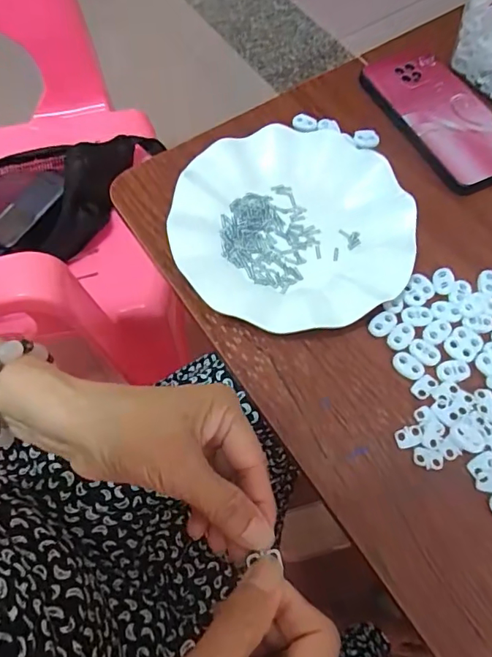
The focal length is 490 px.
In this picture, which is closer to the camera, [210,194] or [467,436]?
[467,436]

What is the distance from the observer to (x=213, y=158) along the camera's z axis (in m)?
0.407

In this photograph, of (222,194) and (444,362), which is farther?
(222,194)

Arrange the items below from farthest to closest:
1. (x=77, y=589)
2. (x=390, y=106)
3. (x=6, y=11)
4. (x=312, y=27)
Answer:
(x=312, y=27) > (x=6, y=11) > (x=390, y=106) > (x=77, y=589)

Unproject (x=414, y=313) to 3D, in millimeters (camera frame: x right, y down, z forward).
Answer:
(126, -11, 361)

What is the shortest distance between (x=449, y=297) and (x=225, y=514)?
23.5 cm

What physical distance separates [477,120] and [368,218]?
0.518ft

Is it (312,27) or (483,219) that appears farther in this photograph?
(312,27)

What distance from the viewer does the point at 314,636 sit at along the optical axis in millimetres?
223

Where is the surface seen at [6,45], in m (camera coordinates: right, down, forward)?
(-0.328, -0.387, 0.660)

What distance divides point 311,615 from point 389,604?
57.4 cm

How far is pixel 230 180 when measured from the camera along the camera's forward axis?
40.9 centimetres

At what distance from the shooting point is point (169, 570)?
0.441 meters

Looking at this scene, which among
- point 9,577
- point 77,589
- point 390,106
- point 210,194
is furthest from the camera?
point 390,106

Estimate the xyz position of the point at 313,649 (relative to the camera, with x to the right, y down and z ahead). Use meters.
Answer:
(0.030, 0.144, 0.220)

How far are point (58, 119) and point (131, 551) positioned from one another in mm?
644

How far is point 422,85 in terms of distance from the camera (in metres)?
0.457

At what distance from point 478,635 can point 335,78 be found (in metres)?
0.473

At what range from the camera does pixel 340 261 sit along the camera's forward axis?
0.381 metres

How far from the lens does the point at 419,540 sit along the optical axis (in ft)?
0.983

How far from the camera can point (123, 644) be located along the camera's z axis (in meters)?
0.388

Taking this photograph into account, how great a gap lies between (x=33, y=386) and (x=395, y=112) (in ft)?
1.258

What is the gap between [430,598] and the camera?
0.948 feet
